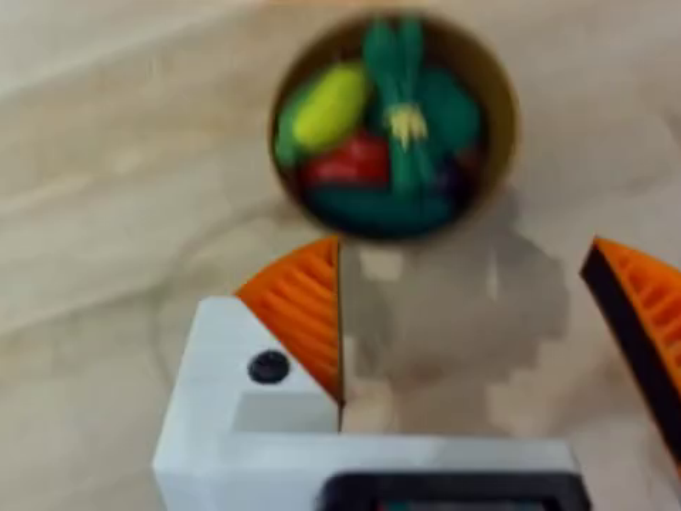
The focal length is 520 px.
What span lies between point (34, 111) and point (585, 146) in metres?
0.434

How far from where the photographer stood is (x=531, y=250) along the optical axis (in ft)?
1.248

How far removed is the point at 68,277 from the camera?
1.319 feet

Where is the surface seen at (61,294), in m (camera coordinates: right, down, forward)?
(-0.218, 0.031, 0.401)

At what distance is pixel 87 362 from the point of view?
0.393 m

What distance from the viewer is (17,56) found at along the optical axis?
426 millimetres

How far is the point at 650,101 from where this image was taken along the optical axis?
0.387 metres

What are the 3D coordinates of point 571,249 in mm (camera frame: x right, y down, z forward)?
(168, -5, 379)

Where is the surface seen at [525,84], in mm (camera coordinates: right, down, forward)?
(140, -130, 395)

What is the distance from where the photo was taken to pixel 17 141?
418mm

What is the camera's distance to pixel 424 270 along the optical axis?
38.5cm

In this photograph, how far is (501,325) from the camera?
0.375 m

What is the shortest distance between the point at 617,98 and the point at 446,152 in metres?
0.158

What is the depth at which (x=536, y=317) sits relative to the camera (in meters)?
0.374

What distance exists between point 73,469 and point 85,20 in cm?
35.7

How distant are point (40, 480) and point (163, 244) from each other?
20.0 centimetres

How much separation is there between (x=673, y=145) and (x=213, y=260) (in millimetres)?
352

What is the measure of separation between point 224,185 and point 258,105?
0.068 metres
